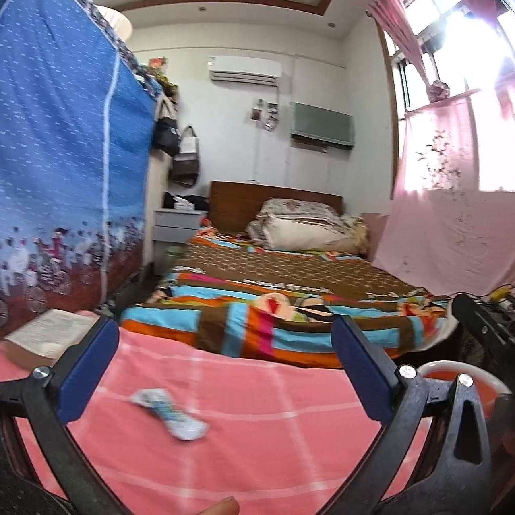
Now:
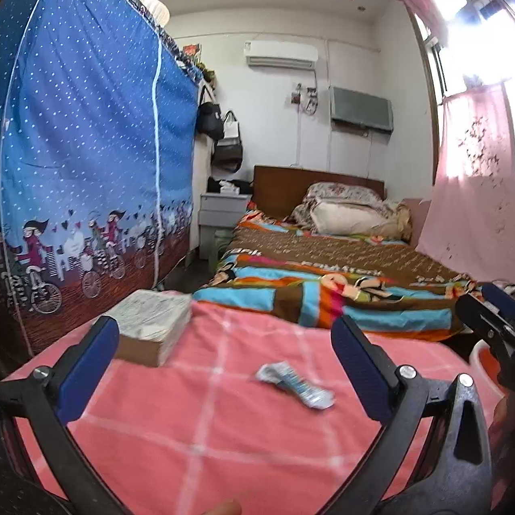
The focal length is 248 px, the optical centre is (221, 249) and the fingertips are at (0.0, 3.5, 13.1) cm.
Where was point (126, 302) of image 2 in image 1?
[39, 320]
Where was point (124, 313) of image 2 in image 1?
[33, 330]
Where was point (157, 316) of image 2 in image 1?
[57, 335]
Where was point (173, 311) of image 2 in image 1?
[73, 331]
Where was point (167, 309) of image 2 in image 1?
[70, 329]
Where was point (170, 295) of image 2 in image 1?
[80, 315]
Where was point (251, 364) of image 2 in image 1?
[135, 387]
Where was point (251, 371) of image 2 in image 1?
[131, 393]
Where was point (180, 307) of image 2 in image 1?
[81, 328]
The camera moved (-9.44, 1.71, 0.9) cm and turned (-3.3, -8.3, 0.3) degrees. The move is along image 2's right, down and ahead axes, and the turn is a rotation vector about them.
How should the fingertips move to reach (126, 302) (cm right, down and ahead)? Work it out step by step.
Match in image 1: (39, 320)
Lens distortion: too large to triangulate
Depth ≈ 30.9 cm
Right of the camera ≈ -12.8 cm
Down from the camera ≈ 7.0 cm
From the fingertips = (right, down, depth) - fingertips = (-12.8, 7.0, 30.9) - (0.0, 3.5, 13.1) = (-12.8, 3.5, 17.8) cm
Between the fingers? no
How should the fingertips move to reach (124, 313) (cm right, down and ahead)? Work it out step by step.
Match in image 1: (33, 330)
Lens distortion: too large to triangulate
Depth ≈ 27.8 cm
Right of the camera ≈ -11.8 cm
Down from the camera ≈ 7.7 cm
From the fingertips = (right, down, depth) - fingertips = (-11.8, 7.7, 27.8) - (0.0, 3.5, 13.1) = (-11.8, 4.2, 14.7) cm
Between the fingers? no
